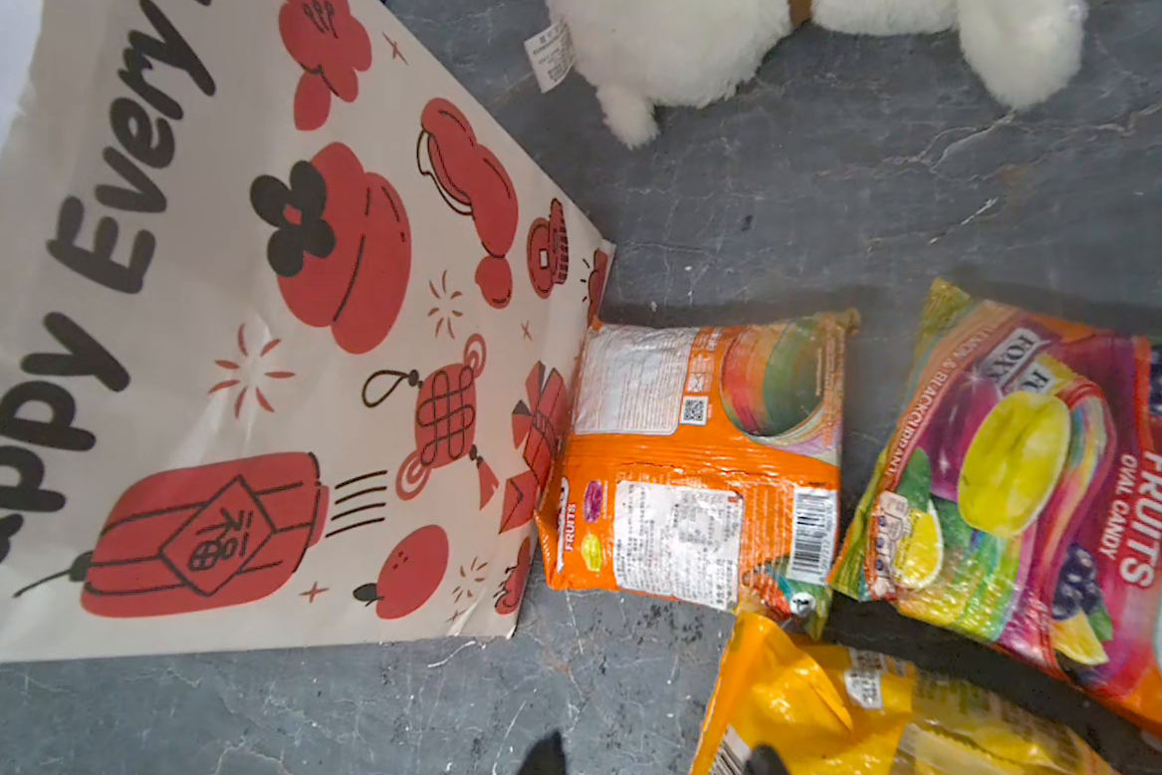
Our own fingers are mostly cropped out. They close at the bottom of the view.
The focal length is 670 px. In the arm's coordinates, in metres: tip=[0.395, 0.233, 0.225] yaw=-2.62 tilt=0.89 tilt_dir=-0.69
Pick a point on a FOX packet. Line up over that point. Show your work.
FOX packet: pixel (1134, 517)
Going straight down, the gripper lands at: (827, 696)
Offset right in the image ≈ 0.108 m
Offset up in the image ≈ 0.055 m
Image right, in the arm's axes = (cos(yaw), sin(yaw)) = (cos(-2.62), sin(-2.62)) = (-0.867, -0.498)
Image up, in the arm's axes = (-sin(yaw), cos(yaw)) = (0.498, -0.867)
Move = offset right × image right + offset up × image up = 0.108 × (-0.867, -0.498) + 0.055 × (0.498, -0.867) = (-0.066, -0.101) m
Target = tip + move = (0.395, 0.233) + (-0.066, -0.101) = (0.329, 0.132) m
Length of the move = √((-0.066)² + (-0.101)²) = 0.121 m
Lined up before the move (within 0.02 m)? 0.121 ≥ 0.02, so no
